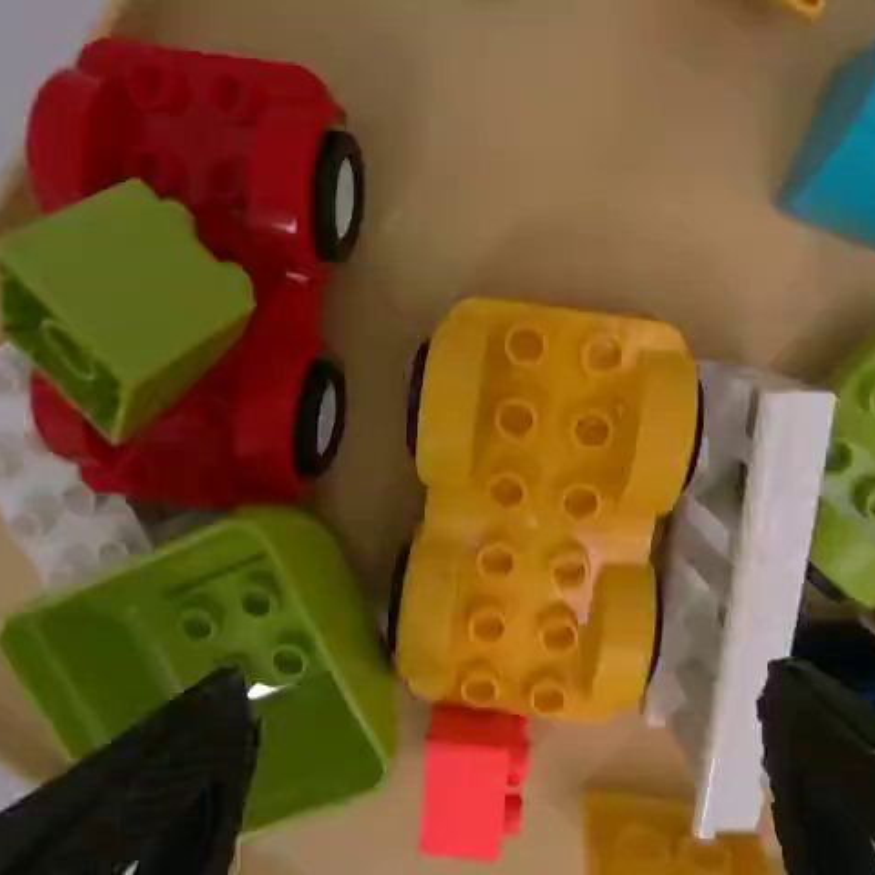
If we keep only the pixel columns to the left of the light-green studded plastic brick at [119, 305]'s center, is the white block at [735, 556]'s center kept?
no
From the camera's view, is the claim 'the light-green studded plastic brick at [119, 305] is not left of the white block at [735, 556]' mistaken?
yes
